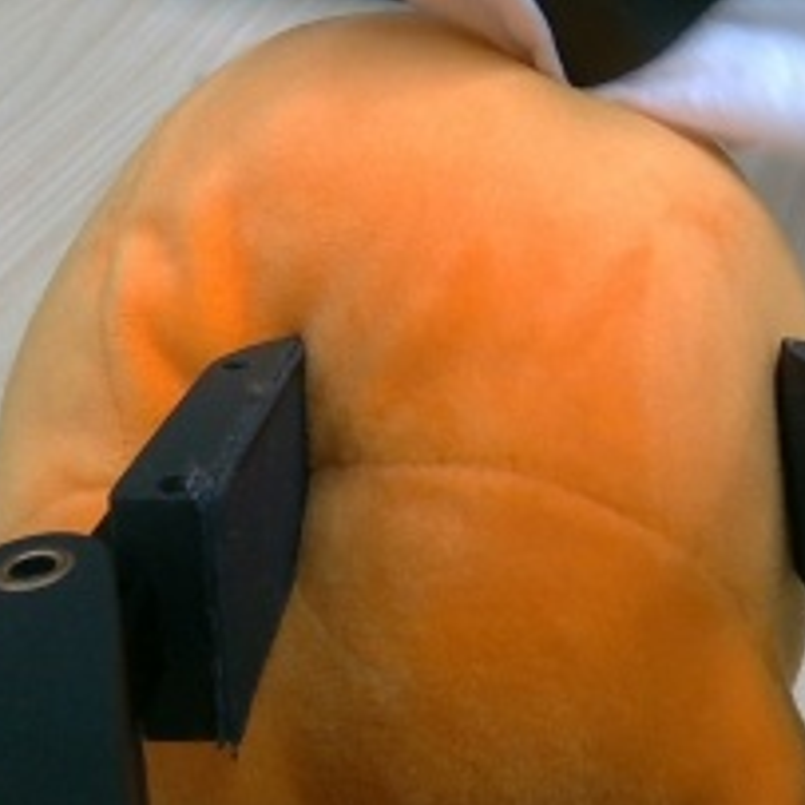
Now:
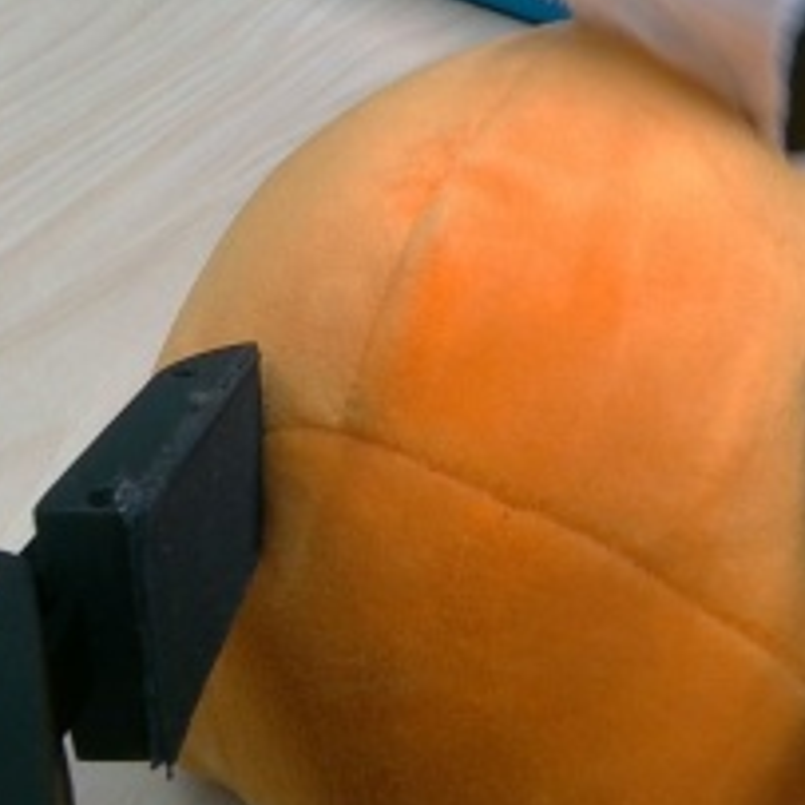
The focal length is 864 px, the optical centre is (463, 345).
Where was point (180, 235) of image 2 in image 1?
hidden
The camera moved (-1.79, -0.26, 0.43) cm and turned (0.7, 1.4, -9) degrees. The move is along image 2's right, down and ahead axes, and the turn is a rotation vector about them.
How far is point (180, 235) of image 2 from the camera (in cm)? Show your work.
In image 1: hidden, so can't triangulate
Depth ≈ 22.8 cm
